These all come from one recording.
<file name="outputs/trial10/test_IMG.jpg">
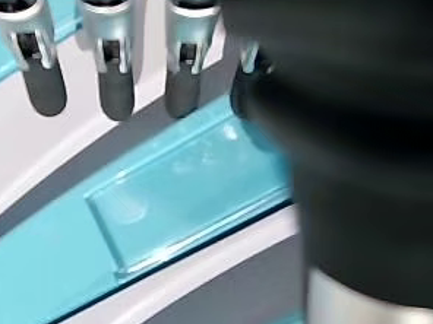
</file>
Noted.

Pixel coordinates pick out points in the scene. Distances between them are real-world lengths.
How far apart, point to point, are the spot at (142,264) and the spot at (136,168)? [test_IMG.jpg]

approximately 0.040 meters

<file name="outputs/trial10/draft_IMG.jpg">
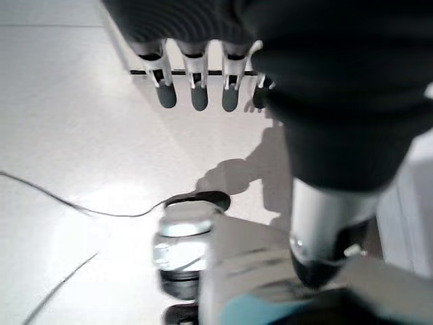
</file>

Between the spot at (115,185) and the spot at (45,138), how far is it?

approximately 0.234 meters

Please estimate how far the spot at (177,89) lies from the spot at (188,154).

approximately 0.216 meters

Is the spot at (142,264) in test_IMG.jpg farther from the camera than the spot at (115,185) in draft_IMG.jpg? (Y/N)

N

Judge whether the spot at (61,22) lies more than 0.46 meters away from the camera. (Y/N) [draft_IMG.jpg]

Y

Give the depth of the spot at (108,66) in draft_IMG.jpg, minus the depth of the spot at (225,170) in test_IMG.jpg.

0.474 meters

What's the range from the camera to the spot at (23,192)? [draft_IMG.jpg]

approximately 0.569 meters

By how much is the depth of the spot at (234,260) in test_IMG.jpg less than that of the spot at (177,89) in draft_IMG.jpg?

0.505 meters

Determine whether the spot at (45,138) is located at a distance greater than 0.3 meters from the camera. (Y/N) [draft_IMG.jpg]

Y

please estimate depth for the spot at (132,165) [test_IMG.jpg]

approximately 0.187 meters

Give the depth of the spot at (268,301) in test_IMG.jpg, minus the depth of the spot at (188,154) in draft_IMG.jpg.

-0.487 meters

